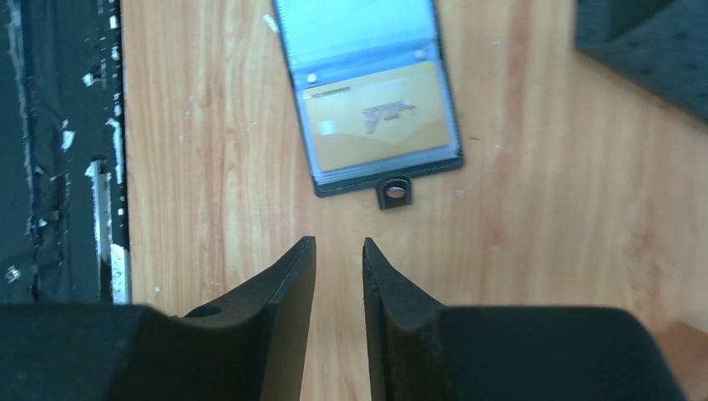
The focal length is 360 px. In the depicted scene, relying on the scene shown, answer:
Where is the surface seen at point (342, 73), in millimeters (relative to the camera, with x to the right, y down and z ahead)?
(-5, -80, 230)

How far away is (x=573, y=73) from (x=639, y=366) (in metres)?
0.259

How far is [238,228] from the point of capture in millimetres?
253

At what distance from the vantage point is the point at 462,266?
0.252m

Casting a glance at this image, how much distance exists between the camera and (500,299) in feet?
0.834

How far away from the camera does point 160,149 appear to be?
248mm

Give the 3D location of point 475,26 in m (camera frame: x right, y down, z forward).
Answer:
(0.082, -0.113, 0.235)

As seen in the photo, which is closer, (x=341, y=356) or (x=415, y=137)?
(x=415, y=137)

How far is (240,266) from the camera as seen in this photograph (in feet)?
0.840

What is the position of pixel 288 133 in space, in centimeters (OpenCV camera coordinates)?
(-4.3, -4.4, 24.5)

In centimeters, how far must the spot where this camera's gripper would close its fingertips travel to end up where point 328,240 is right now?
10.5

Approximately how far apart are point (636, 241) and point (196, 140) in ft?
1.028

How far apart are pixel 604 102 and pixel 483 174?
0.302 feet

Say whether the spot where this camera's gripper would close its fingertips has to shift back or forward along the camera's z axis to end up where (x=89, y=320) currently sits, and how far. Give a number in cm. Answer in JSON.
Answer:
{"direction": "back", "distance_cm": 11.6}

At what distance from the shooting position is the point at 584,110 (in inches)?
9.40

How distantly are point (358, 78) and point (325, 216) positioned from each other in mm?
95

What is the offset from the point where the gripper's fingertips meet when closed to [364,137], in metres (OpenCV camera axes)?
(0.015, -0.058, 0.081)

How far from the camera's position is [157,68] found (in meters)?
0.243

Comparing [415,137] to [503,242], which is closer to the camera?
[415,137]

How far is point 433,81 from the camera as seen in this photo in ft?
0.741

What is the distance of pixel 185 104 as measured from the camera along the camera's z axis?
24.5 cm

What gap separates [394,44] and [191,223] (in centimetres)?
18.4

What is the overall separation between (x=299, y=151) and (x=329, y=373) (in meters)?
0.163

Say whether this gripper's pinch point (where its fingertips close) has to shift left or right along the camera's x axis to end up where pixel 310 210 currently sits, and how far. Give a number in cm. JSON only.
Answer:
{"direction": "left", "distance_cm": 2.2}
